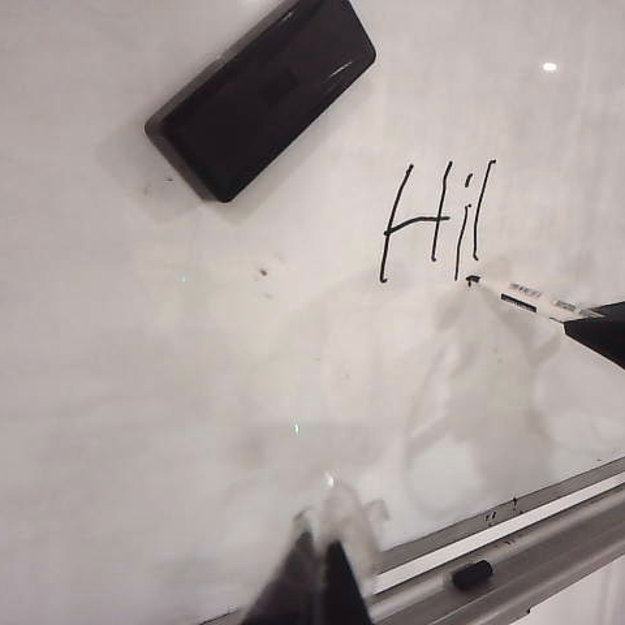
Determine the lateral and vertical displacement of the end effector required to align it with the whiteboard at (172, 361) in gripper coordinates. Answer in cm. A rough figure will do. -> In the gripper's frame, pointing the fingers straight at the whiteboard at (172, 361) calls for a shift of 10 cm to the left and 10 cm down.
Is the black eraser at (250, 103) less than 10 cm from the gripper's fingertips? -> No.
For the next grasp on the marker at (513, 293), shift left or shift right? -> Easy: right.
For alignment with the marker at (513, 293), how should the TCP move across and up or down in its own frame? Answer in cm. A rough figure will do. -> To center the marker at (513, 293) on the tool axis, the gripper moves 11 cm to the right and 12 cm down.
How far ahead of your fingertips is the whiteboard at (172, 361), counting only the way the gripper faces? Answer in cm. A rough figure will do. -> About 21 cm along the axis.
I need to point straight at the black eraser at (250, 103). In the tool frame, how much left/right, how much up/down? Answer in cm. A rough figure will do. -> It's 5 cm to the left and 3 cm up.
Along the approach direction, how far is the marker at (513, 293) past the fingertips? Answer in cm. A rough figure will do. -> That'd be 33 cm.
